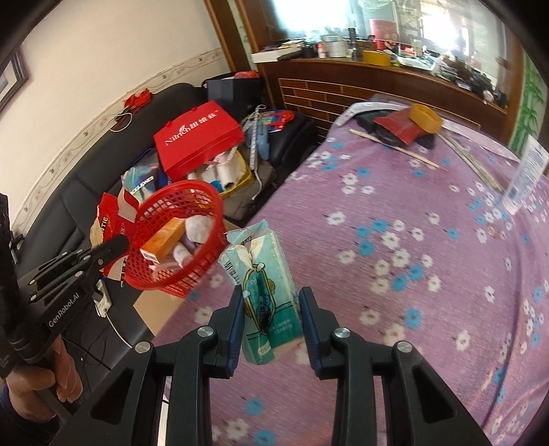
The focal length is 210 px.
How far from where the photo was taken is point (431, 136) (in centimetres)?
31.2

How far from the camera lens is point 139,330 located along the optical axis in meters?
0.629

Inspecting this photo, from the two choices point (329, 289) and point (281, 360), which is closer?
point (281, 360)

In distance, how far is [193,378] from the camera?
0.049 meters

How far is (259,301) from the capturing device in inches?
4.28

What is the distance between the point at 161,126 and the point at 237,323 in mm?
1172

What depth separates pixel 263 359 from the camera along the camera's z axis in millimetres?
103

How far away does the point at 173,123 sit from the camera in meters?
0.831

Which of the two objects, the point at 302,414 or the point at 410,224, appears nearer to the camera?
the point at 302,414

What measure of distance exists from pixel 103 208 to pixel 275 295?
0.553 ft

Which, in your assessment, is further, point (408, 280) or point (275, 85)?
point (275, 85)

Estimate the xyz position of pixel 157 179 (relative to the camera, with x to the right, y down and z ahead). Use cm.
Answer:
(-50.0, -25.4, 80.7)

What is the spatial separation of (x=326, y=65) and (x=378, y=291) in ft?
2.963

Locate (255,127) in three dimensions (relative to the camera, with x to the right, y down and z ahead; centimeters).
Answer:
(-7.6, -52.8, 91.8)

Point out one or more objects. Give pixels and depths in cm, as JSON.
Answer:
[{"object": "basket", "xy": [178, 237], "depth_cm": 36.7}, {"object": "tissue pack", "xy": [264, 285], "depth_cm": 11.3}]

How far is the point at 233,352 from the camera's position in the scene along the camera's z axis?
71mm

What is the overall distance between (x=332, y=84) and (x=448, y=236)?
823 mm

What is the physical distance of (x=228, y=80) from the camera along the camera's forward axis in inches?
32.19
